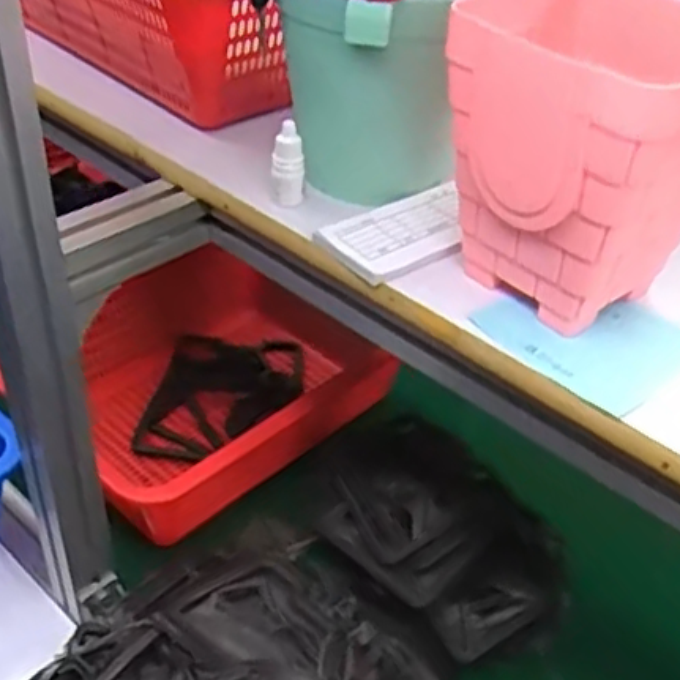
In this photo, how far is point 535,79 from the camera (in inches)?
16.49

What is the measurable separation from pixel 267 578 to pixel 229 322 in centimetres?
41.1

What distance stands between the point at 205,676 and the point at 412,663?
0.155m

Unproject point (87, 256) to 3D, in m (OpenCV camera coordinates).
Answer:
(-0.163, -0.054, 0.583)

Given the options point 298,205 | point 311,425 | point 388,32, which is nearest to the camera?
point 388,32

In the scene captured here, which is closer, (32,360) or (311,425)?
(32,360)

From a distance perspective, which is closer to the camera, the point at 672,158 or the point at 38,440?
the point at 672,158

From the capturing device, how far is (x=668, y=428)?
44.6 cm

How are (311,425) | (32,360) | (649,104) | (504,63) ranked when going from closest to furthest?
1. (649,104)
2. (504,63)
3. (32,360)
4. (311,425)

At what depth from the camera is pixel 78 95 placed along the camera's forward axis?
0.735 meters

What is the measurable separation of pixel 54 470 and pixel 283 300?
43.5cm

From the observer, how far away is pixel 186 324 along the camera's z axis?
3.379 ft

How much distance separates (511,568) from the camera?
2.496 feet

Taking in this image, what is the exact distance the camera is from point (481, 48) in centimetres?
43.4

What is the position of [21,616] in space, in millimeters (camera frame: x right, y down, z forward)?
(-285, 247, 816)

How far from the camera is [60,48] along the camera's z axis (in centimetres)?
75.2

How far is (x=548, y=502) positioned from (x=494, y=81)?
0.746 m

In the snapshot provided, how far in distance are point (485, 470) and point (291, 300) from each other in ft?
1.256

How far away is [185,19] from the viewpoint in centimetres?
59.7

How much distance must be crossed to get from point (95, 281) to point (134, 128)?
0.602 ft

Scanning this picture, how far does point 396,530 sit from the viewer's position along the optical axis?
764mm

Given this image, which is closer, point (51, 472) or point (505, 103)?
point (505, 103)

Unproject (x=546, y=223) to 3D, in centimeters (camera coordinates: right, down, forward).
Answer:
(10.5, -6.0, 45.3)
